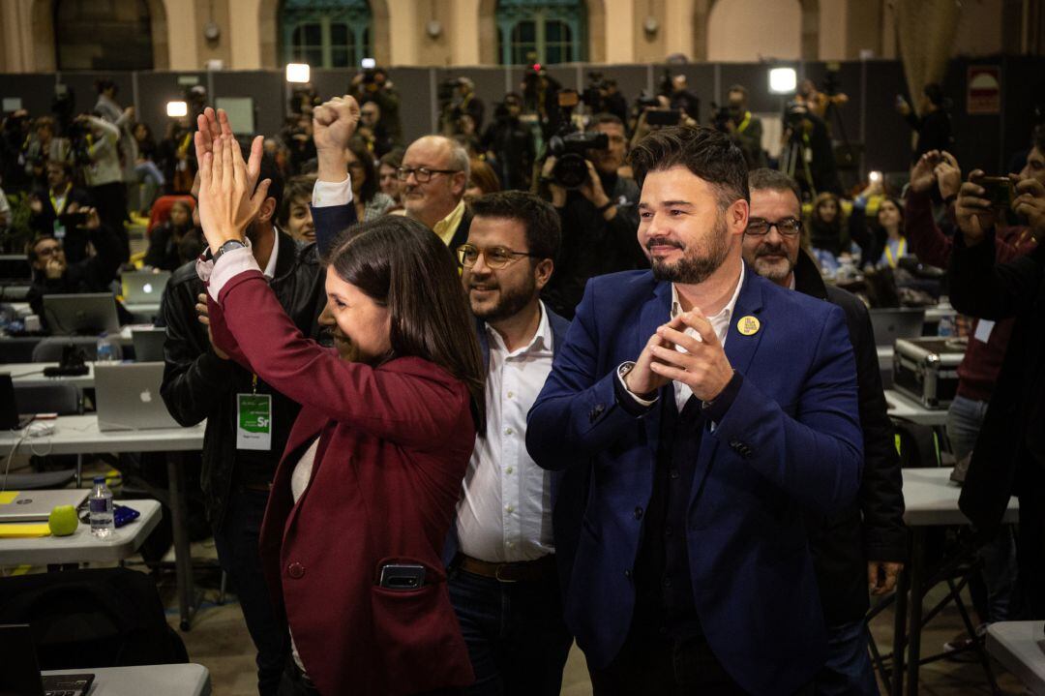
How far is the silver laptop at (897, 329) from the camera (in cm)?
560.5
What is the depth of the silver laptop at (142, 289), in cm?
750.8
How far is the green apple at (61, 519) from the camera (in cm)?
329.3
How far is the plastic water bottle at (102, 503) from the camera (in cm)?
331.8
